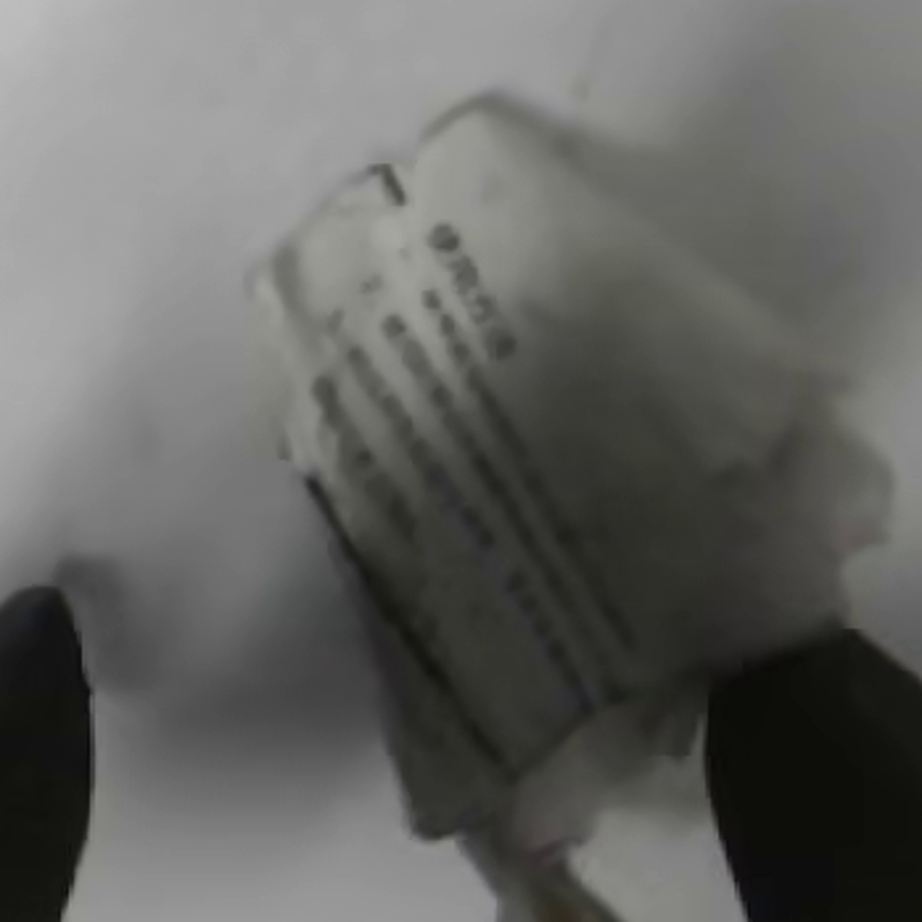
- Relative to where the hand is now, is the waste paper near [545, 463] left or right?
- right
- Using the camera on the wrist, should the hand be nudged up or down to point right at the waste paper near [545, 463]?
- up
